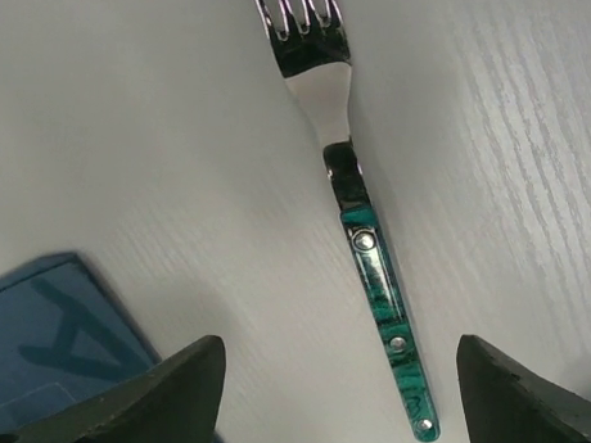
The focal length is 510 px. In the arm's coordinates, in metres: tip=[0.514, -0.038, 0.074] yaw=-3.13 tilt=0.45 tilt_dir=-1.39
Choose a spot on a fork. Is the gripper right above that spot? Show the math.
Fork: at (365, 256)
Where the gripper would land: (351, 273)
Error right in the picture ~ 0.005 m
Error up in the picture ~ 0.011 m
Picture right, in the arm's axes = (cos(yaw), sin(yaw)) = (cos(-3.13), sin(-3.13)) = (-1.000, -0.012)
Picture up, in the arm's axes = (-sin(yaw), cos(yaw)) = (0.012, -1.000)
Move = error right * picture right + error up * picture up = 0.005 * (-1.000, -0.012) + 0.011 * (0.012, -1.000) = (-0.005, -0.011) m
Target = tip + move = (0.514, -0.038) + (-0.005, -0.011) = (0.509, -0.049) m
Distance to move = sqrt((-0.005)**2 + (-0.011)**2) = 0.012 m
Lined up (within 0.02 m)? 0.012 < 0.02, so yes
